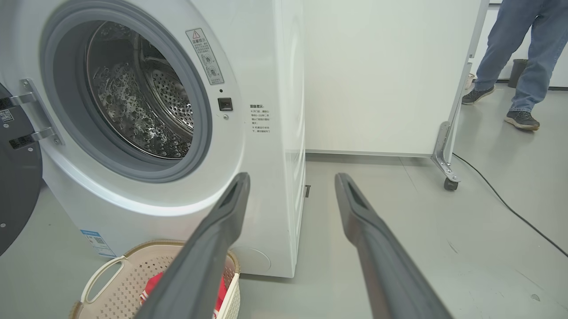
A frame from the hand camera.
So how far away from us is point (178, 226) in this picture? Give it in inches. Its depth is about 19.2 inches.
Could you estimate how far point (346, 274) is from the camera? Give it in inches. Point (346, 274) sits about 22.9 inches away.
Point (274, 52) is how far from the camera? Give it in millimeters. Roughly 287 millimeters.
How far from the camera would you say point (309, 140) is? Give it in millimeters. Estimated at 1012 millimeters.
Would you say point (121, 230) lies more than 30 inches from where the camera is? nope
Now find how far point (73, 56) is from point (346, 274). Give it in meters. About 0.776 meters apart.
